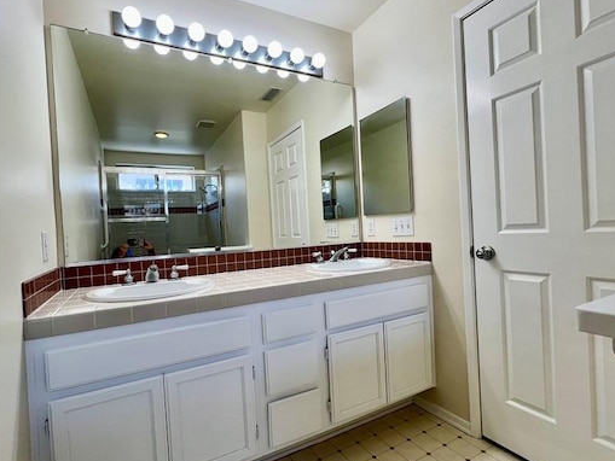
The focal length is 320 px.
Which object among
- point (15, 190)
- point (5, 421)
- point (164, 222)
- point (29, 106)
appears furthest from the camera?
point (164, 222)

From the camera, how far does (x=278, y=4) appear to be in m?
1.98

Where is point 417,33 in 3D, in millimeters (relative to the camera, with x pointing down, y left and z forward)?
(-1117, -610, 1894)

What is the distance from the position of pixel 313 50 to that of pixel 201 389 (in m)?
2.16

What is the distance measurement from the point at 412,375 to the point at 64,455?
61.7 inches

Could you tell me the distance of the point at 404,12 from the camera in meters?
1.97

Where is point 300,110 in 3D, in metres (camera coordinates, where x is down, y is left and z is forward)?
(-0.80, 0.06, 2.16)

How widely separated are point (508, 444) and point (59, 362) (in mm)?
1918

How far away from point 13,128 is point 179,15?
1205mm

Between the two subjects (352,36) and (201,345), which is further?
(352,36)

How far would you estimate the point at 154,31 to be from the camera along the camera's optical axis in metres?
1.66

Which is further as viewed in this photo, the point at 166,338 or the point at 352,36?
the point at 352,36

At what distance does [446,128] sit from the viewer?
1.76 meters

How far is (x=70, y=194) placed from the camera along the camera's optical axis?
1.43m

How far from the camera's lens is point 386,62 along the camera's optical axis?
6.93 ft

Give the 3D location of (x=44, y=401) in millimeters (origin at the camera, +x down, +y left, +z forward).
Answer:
(536, 827, 917)

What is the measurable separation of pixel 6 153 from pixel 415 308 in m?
1.84

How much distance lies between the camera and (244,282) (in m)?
1.45

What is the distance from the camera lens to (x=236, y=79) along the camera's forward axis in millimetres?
1930

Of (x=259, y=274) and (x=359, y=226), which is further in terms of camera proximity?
(x=359, y=226)

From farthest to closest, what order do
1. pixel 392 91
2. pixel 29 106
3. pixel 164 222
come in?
pixel 392 91 → pixel 164 222 → pixel 29 106

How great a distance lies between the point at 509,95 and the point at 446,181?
1.50 ft

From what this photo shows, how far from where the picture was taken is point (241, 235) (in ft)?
6.21
